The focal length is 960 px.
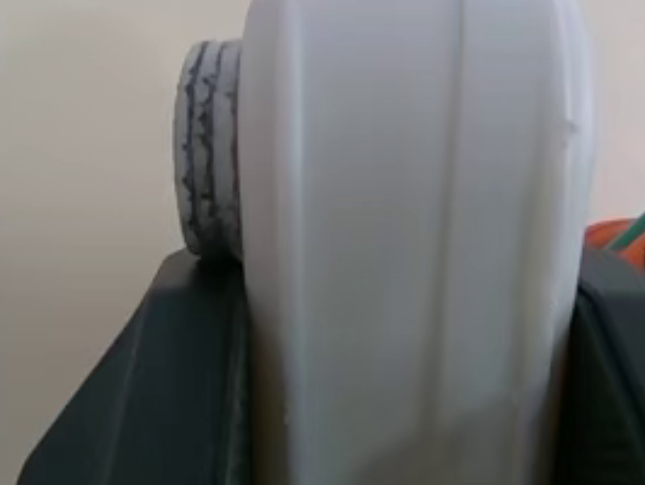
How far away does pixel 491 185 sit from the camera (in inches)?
2.75

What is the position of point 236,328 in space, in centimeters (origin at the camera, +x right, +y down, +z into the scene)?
(-0.7, 0.7, 7.4)

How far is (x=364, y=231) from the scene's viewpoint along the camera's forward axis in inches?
2.77

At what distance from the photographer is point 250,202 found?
2.89 inches

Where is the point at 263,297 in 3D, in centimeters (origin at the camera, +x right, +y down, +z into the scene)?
(-0.5, 0.4, 7.3)

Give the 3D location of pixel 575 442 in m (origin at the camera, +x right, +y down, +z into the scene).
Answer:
(0.020, 0.016, 0.075)

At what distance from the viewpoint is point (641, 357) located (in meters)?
0.068

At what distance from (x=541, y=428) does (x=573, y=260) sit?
1.3 cm

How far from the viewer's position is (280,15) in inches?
2.77

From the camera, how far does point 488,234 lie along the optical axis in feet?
0.231

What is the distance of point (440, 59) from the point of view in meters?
0.069

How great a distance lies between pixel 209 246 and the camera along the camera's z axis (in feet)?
0.268

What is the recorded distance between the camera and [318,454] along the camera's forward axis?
0.076 metres

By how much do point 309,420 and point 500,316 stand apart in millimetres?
17
